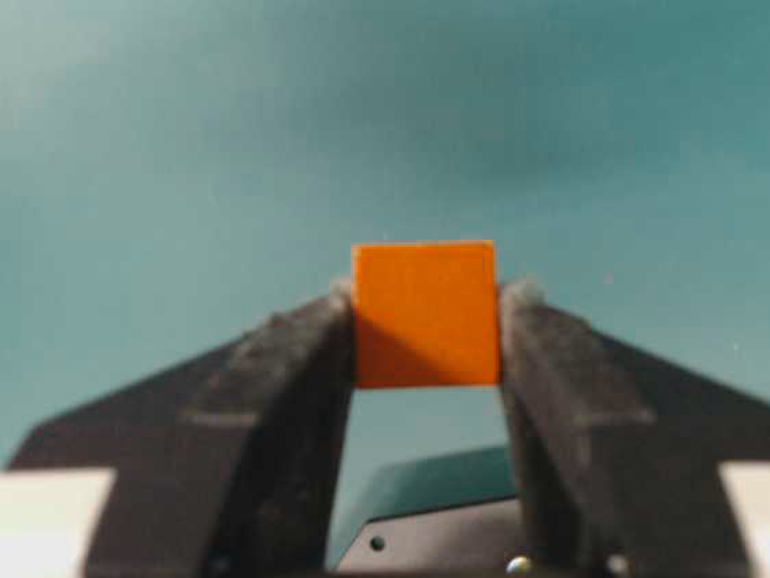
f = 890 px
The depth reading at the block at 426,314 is 14.6 cm.
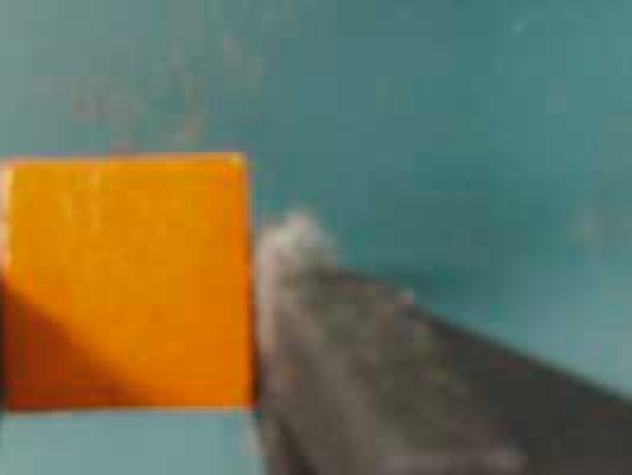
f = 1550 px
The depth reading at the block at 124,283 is 14.5 cm.
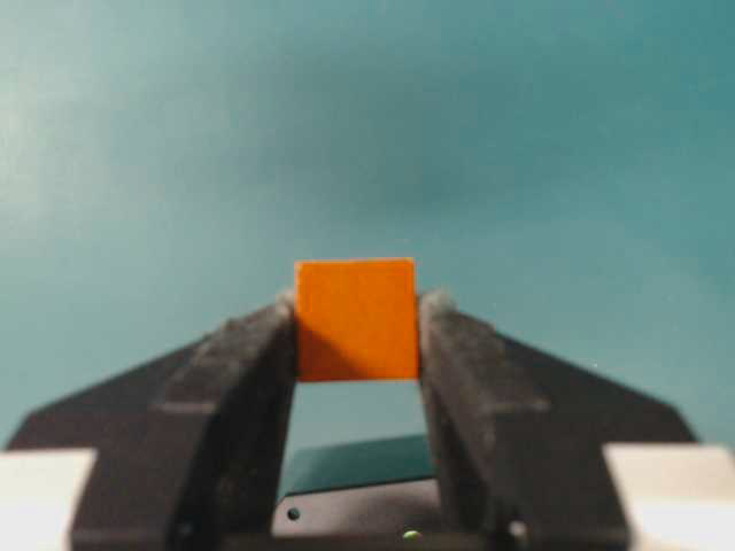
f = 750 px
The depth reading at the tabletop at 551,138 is 32.1 cm.
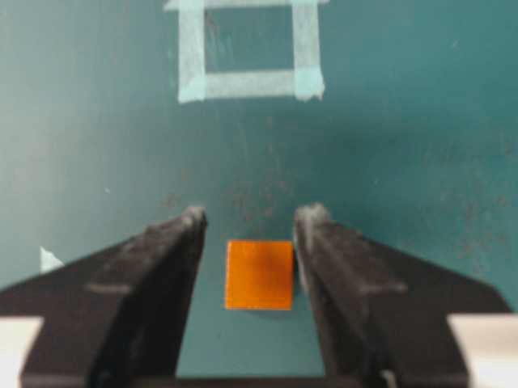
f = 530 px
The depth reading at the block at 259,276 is 19.3 cm.
